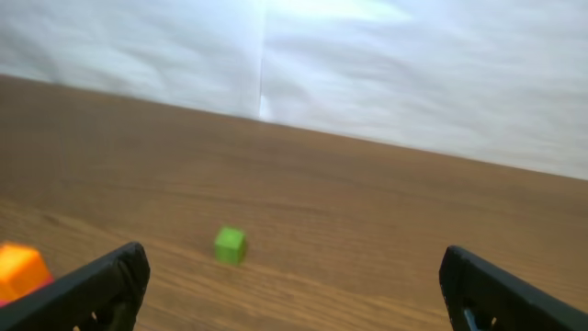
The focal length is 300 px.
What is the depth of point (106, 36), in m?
0.672
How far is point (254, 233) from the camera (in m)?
0.380
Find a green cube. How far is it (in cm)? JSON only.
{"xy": [230, 243], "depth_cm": 32.8}
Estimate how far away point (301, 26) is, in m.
0.564
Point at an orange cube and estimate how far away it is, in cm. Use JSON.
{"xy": [25, 275], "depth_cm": 22.0}
